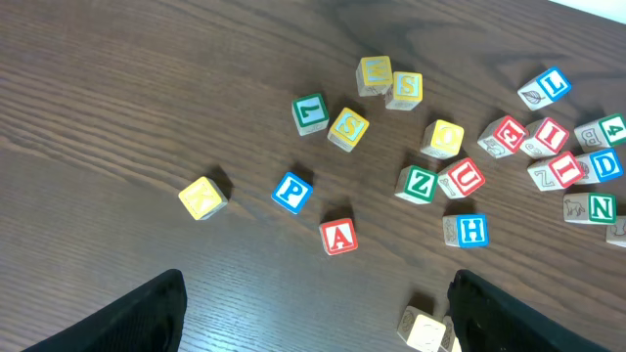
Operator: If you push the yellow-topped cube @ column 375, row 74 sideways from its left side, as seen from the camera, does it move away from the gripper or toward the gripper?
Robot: away from the gripper
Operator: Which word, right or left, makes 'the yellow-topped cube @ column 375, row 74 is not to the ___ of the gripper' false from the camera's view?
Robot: right
